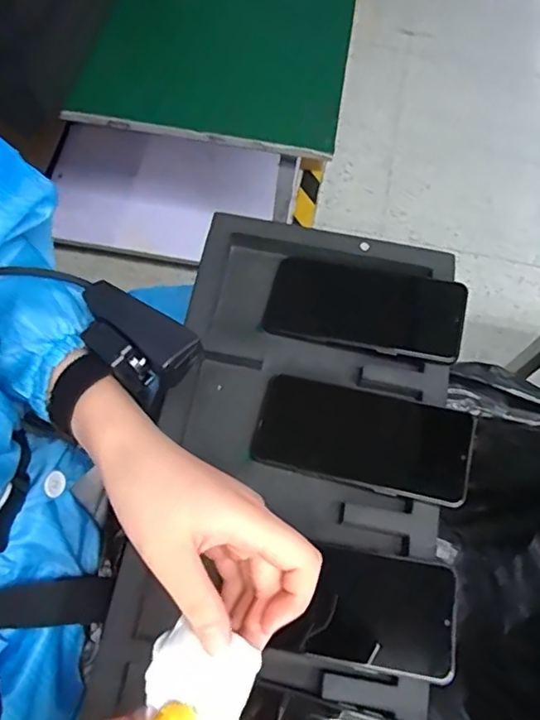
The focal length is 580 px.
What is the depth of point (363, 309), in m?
0.489
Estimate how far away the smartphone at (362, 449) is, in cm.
45.3
